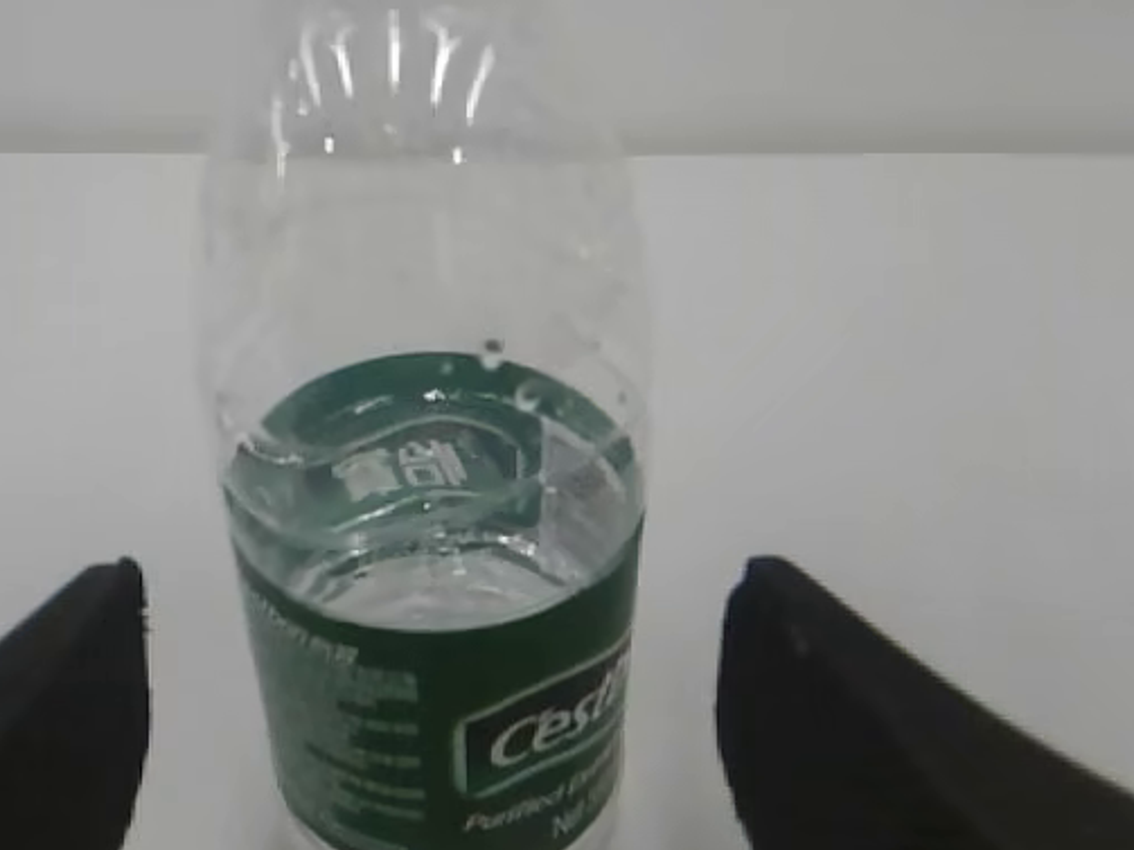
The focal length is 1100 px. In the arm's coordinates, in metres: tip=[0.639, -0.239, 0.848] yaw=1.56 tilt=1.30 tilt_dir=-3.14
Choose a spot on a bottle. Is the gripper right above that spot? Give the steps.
Bottle: at (431, 544)
Spot straight below the gripper: (435, 767)
Gap right in the image ≈ 0.000 m
Gap up in the image ≈ 0.014 m
Image right, in the arm's axes = (cos(yaw), sin(yaw)) = (cos(1.56), sin(1.56)) = (0.011, 1.000)
Image up, in the arm's axes = (-sin(yaw), cos(yaw)) = (-1.000, 0.011)
Move = gap right · image right + gap up · image up = 0.000 · (0.011, 1.000) + 0.014 · (-1.000, 0.011) = (-0.014, 0.000) m
Goal = tip + move = (0.639, -0.239) + (-0.014, 0.000) = (0.625, -0.239) m
Distance to move = √((-0.014)² + 0.000²) = 0.014 m
Lined up (within 0.02 m)? 0.014 < 0.02, so yes
